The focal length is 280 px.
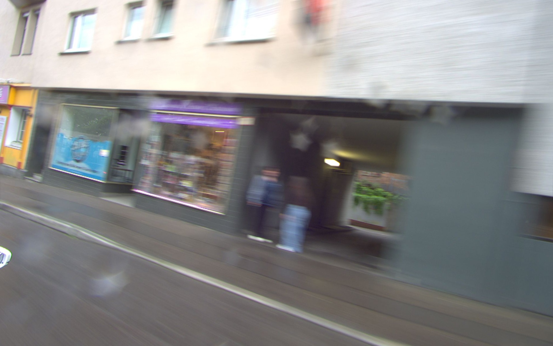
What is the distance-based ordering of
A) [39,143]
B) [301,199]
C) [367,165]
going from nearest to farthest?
[301,199] → [39,143] → [367,165]

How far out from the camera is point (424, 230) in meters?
5.01

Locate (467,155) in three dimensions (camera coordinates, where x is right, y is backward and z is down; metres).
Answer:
(3.24, -4.86, -0.42)

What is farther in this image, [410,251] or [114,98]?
[114,98]

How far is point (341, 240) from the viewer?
10716 mm

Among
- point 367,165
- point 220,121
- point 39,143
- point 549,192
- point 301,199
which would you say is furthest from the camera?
point 367,165

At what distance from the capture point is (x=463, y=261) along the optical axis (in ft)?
15.5

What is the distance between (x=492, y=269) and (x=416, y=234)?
1.18 metres

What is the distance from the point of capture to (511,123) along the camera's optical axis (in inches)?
182

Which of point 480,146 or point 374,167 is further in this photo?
point 374,167

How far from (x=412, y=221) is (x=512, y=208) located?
148 centimetres

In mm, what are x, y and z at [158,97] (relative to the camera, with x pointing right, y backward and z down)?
(-3469, -8288, -2331)

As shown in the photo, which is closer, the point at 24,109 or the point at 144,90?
the point at 144,90

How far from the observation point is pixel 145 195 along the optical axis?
27.0 ft

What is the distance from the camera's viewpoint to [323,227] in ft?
43.4

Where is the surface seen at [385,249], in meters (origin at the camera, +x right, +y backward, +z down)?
(4.05, -10.66, 2.47)

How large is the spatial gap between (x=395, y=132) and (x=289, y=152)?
10.3 ft

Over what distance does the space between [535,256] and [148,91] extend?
30.4 feet

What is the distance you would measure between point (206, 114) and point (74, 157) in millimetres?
5892

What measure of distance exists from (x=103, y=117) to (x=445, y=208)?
13.1m

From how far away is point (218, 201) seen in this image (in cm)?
778

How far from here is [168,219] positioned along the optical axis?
25.4ft

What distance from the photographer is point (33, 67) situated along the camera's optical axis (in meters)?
11.9
